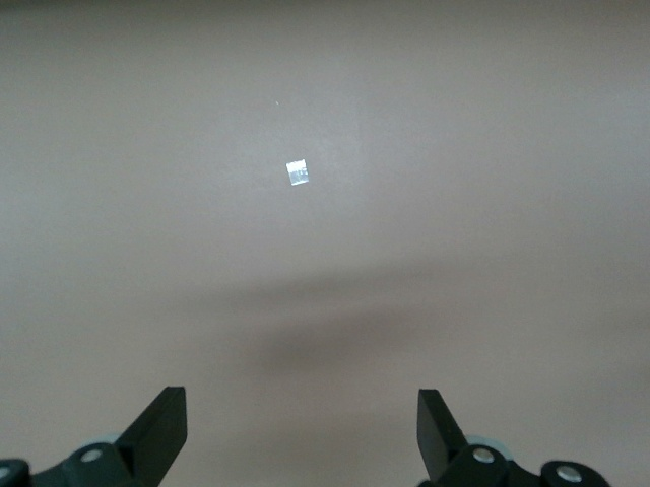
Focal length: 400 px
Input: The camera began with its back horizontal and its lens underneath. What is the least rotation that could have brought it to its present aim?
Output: 7 degrees
